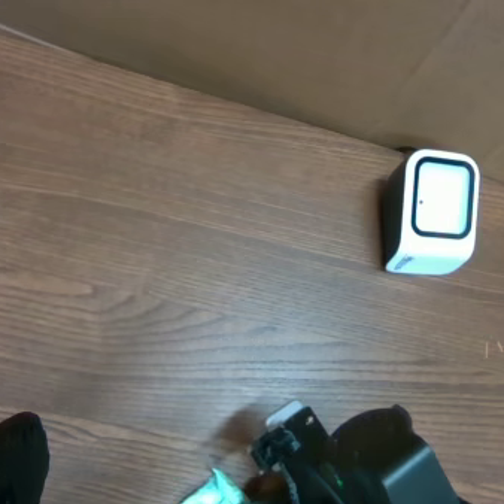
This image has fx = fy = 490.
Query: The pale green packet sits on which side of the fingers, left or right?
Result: Left
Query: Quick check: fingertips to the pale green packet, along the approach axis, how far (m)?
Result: 0.236 m
